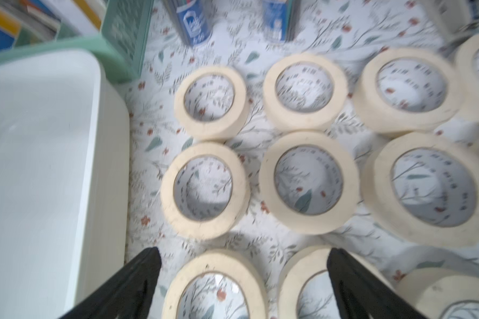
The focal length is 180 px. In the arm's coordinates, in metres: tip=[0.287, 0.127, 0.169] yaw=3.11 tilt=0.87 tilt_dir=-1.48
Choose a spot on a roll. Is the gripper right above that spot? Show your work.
Roll: at (308, 173)
Going straight down, the gripper lands at: (263, 245)
Error right in the picture: about 0.066 m
Error up in the picture: about 0.088 m
Picture right, in the arm's axes = (cos(yaw), sin(yaw)) = (cos(3.11), sin(3.11)) = (-1.000, 0.032)
Picture up, in the arm's axes = (-sin(yaw), cos(yaw)) = (-0.032, -1.000)
Move = error right * picture right + error up * picture up = 0.066 * (-1.000, 0.032) + 0.088 * (-0.032, -1.000) = (-0.069, -0.086) m
New position = tip + move = (0.287, 0.127) + (-0.069, -0.086) = (0.218, 0.041) m
Length of the move = sqrt((-0.069)^2 + (-0.086)^2) = 0.110 m
Lined up (within 0.02 m)? 0.110 >= 0.02, so no
